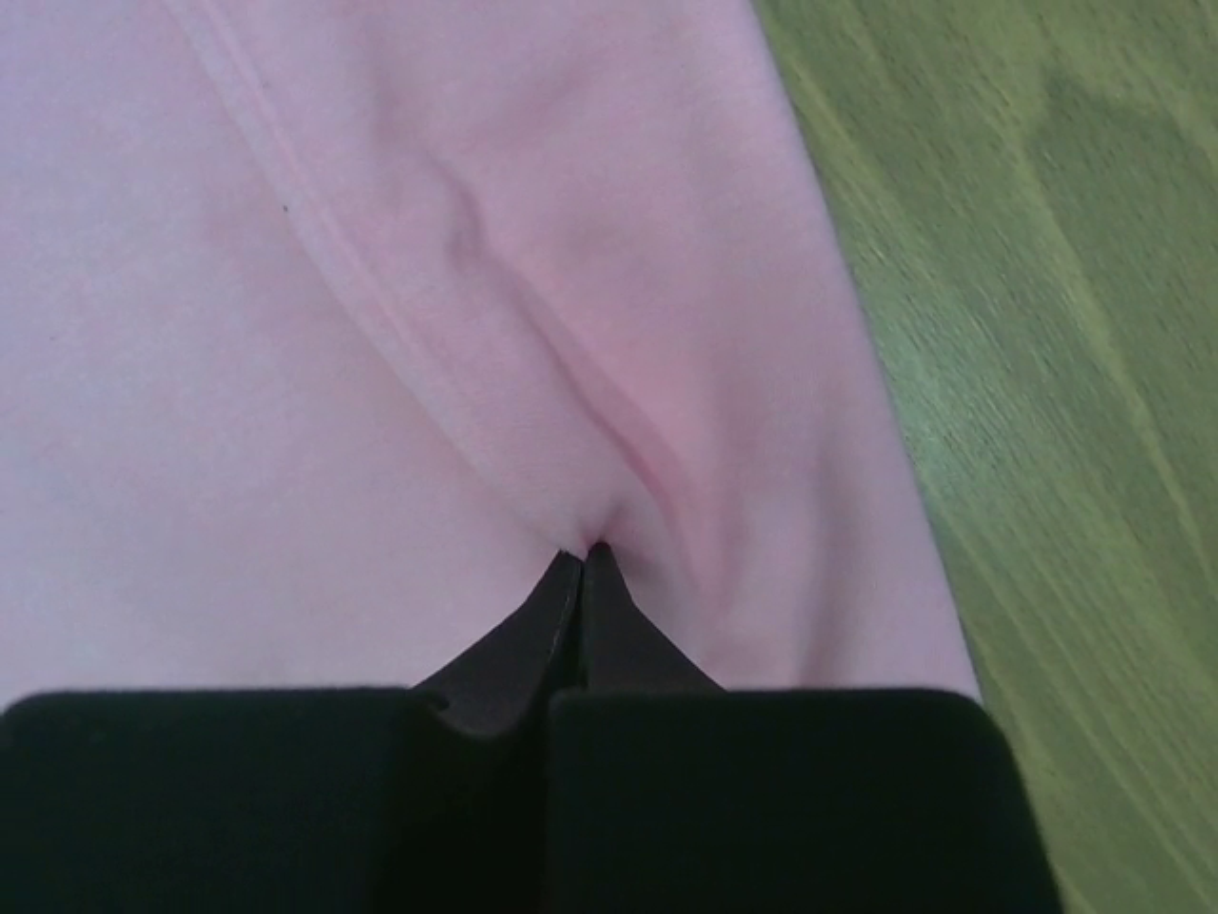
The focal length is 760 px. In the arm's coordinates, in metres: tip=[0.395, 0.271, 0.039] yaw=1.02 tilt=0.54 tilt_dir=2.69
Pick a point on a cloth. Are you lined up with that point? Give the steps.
Cloth: pixel (400, 303)
Spot straight below the gripper: (590, 539)
Offset right in the image: about -0.036 m
Offset up in the image: about 0.049 m
Image right, in the arm's axes = (cos(yaw), sin(yaw)) = (cos(1.02), sin(1.02)) = (0.523, 0.852)
Image up, in the arm's axes = (-sin(yaw), cos(yaw)) = (-0.852, 0.523)
Move = offset right * image right + offset up * image up = -0.036 * (0.523, 0.852) + 0.049 * (-0.852, 0.523) = (-0.061, -0.005) m
Target = tip + move = (0.395, 0.271) + (-0.061, -0.005) = (0.334, 0.266) m
Length of the move = sqrt((-0.061)^2 + (-0.005)^2) = 0.061 m
Lined up (within 0.02 m)? 0.061 >= 0.02, so no
